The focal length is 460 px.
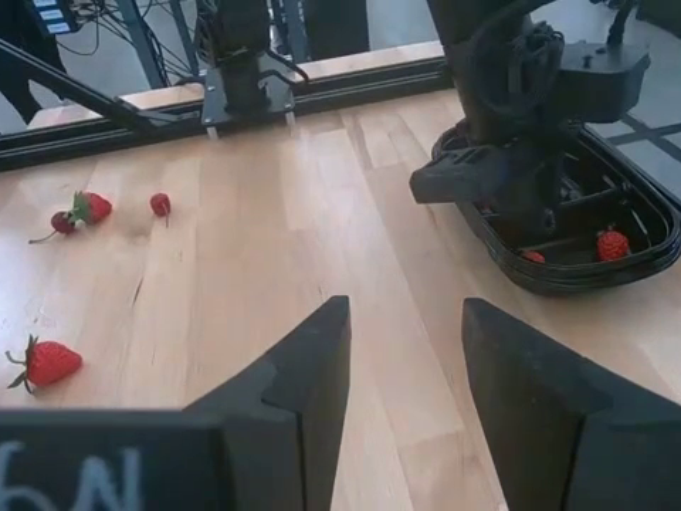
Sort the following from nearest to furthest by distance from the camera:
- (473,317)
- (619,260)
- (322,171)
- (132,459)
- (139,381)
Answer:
(132,459) < (473,317) < (619,260) < (139,381) < (322,171)

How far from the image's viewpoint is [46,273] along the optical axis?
46.6 cm

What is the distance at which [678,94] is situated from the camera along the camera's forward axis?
2176mm

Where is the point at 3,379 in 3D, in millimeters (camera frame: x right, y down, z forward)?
(-264, 98, 374)

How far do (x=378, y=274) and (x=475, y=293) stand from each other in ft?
0.28

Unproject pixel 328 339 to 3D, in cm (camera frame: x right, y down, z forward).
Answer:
(-0.2, 1.5, 8.3)

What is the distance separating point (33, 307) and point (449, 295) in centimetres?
37.3

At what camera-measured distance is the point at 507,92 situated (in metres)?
0.29

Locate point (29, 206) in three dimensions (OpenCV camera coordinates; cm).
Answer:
(-36.9, -5.8, 56.4)

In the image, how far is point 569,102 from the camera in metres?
0.28

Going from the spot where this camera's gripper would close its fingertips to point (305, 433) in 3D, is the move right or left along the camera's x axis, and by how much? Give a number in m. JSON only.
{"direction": "left", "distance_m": 0.021}

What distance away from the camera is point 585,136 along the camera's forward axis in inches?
17.15

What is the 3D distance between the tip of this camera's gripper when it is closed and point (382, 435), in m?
0.21

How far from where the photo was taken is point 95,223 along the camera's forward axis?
0.52 meters

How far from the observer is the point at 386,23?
10.429 ft

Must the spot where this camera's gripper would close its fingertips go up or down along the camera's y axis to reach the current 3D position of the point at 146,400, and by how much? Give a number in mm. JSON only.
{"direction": "down", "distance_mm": 87}

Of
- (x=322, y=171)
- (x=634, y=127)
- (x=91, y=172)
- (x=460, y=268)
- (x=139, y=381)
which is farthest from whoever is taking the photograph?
(x=634, y=127)

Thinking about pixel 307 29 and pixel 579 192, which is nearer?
pixel 579 192

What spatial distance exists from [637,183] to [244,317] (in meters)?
0.35

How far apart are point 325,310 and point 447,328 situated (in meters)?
0.27

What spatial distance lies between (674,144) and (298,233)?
2.08 meters

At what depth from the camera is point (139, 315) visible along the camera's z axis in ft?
1.33

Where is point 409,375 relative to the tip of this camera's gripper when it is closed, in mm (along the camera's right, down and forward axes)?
(33, 67, 219)

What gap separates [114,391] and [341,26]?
245.3cm

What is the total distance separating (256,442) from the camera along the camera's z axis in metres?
0.05

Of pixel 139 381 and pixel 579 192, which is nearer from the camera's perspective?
pixel 139 381
